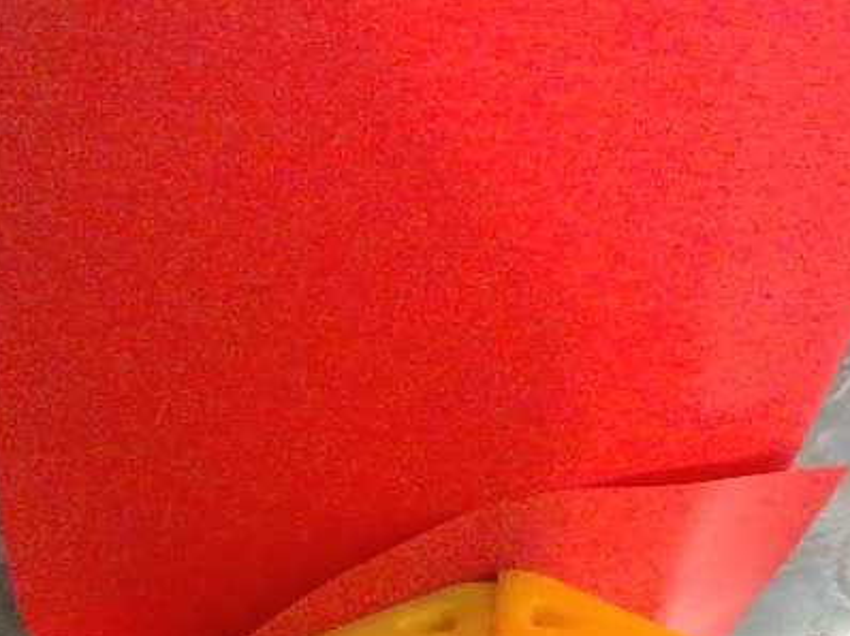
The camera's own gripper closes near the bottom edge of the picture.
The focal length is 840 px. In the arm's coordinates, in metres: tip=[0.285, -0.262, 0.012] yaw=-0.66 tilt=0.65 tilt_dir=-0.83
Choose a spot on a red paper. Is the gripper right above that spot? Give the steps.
Red paper: at (449, 156)
Where the gripper would land: (480, 618)
Offset right in the picture ≈ -0.004 m
Offset up in the picture ≈ 0.055 m
Picture right, in the arm's axes = (cos(yaw), sin(yaw)) = (cos(-0.66), sin(-0.66)) = (0.790, -0.613)
Picture up, in the arm's axes = (-sin(yaw), cos(yaw)) = (0.613, 0.790)
Move = offset right * picture right + offset up * picture up = -0.004 * (0.790, -0.613) + 0.055 * (0.613, 0.790) = (0.031, 0.046) m
Target = tip + move = (0.285, -0.262) + (0.031, 0.046) = (0.316, -0.216) m
Length of the move = sqrt(0.031^2 + 0.046^2) = 0.055 m
Lined up (within 0.02 m)? 0.055 >= 0.02, so no
